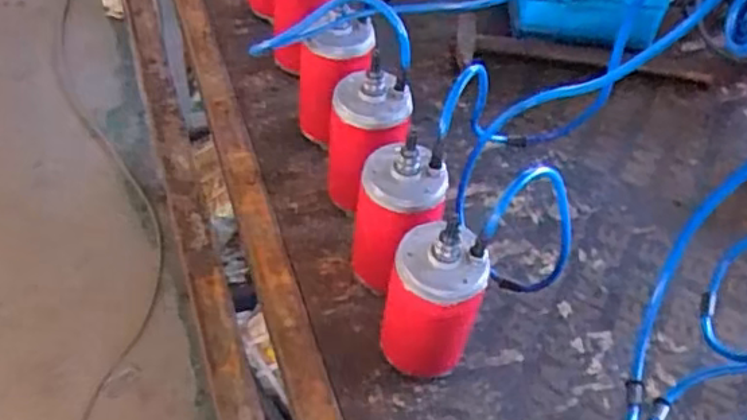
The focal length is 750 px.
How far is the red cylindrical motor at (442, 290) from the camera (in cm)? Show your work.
Edges: (447, 222), (412, 377)
True size ~ 13.5 cm
Size in pixels = sqrt((447 - 412)**2 + (377 - 222)**2) = 159 px
Depth = focal length * true size / size in pixels = 750 * 13.5 / 159 = 63.7 cm
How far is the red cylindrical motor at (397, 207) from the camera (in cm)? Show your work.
Edges: (440, 156), (353, 272)
True size ~ 13.2 cm
Size in pixels = sqrt((440 - 353)**2 + (272 - 156)**2) = 145 px
Depth = focal length * true size / size in pixels = 750 * 13.2 / 145 = 68.3 cm
